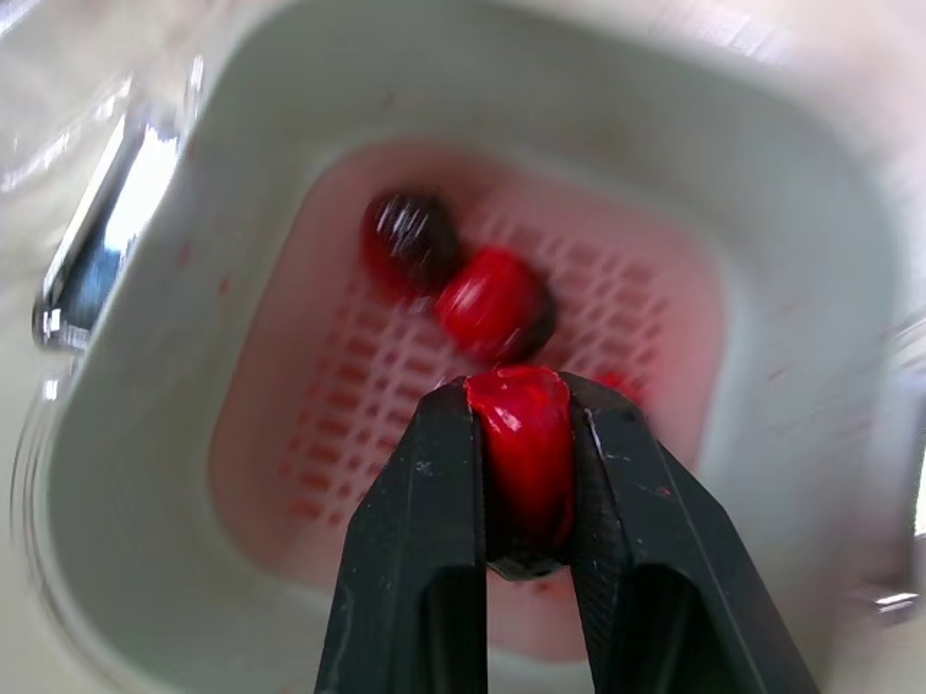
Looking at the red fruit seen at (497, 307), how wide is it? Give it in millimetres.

30

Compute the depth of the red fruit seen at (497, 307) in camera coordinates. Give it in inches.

5.8

